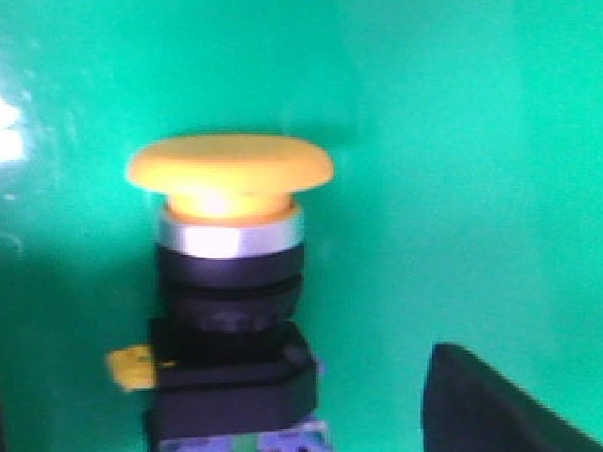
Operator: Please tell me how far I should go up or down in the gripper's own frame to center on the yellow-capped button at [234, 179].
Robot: 2.9 centimetres up
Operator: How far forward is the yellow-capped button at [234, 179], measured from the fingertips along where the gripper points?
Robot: 2.8 centimetres
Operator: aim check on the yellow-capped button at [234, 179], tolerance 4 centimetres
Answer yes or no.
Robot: yes
